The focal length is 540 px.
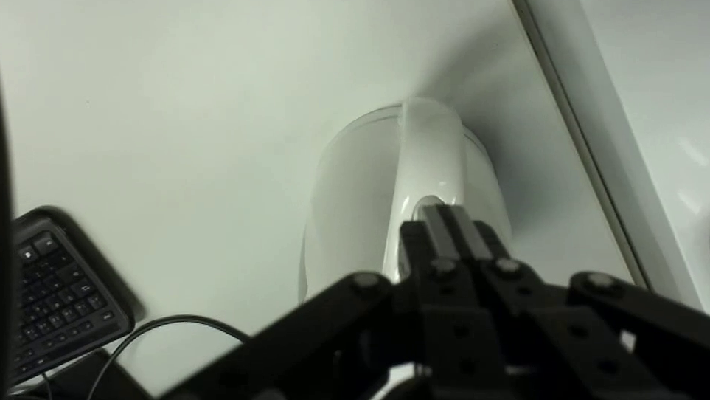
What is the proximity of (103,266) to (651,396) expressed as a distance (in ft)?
1.99

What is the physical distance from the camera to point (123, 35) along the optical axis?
1.586ft

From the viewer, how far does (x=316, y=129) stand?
0.51 meters

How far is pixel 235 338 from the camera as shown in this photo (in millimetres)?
622

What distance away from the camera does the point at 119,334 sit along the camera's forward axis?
0.61 metres

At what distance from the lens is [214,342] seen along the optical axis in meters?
0.63

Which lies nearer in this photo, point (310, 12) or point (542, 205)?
point (310, 12)

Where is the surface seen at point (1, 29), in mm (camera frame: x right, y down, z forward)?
(-327, -157, 490)

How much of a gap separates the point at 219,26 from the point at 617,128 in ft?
1.12

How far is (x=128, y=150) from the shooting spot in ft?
1.75

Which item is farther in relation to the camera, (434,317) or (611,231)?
(611,231)

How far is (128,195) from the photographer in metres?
0.56

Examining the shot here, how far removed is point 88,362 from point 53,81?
1.097ft

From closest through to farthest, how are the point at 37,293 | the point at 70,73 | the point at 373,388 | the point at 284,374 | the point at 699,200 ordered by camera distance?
1. the point at 284,374
2. the point at 373,388
3. the point at 699,200
4. the point at 70,73
5. the point at 37,293

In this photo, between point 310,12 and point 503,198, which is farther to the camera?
point 503,198

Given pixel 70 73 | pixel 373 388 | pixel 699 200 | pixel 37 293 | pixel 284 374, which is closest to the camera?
pixel 284 374

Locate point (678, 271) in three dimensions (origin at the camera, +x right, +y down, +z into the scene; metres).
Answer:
(0.279, 0.061, 0.475)

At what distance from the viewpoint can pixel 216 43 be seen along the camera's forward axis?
0.48 m

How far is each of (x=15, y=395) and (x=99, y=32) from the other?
46.9 centimetres

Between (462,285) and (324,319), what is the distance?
34mm

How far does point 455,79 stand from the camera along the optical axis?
47.4cm

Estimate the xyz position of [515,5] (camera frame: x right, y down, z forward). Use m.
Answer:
(0.136, -0.165, 0.457)

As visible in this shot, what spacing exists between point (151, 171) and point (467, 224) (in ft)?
1.48
